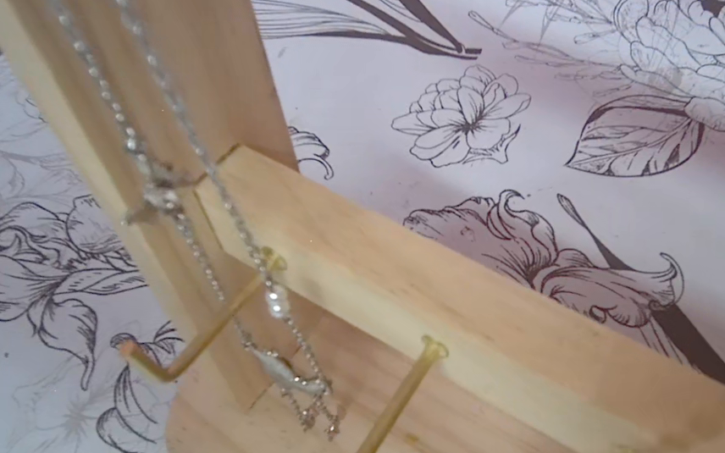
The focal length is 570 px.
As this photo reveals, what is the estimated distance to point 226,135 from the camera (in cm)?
12.3

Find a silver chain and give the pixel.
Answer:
(162, 192)

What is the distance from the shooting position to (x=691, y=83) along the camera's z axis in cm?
26.0

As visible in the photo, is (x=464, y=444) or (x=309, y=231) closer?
(x=309, y=231)

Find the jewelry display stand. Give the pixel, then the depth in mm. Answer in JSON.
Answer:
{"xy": [452, 297], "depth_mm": 103}

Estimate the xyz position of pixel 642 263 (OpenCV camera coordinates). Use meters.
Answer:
(0.110, 0.013, 0.207)

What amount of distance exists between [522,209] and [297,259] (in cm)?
13.6

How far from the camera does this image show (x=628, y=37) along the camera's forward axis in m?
0.284

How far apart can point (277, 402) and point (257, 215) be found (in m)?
0.082

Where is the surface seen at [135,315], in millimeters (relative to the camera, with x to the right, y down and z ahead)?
(-80, 31, 225)

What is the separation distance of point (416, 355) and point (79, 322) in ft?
0.519

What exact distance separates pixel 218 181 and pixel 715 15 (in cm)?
29.8

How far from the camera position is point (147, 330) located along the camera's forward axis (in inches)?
8.66

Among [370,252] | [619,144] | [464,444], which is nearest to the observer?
[370,252]

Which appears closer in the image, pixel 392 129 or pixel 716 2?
pixel 392 129

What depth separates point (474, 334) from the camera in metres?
0.099

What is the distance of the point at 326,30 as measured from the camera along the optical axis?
311mm

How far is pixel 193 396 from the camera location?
7.44 inches

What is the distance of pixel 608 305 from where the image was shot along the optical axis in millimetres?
199
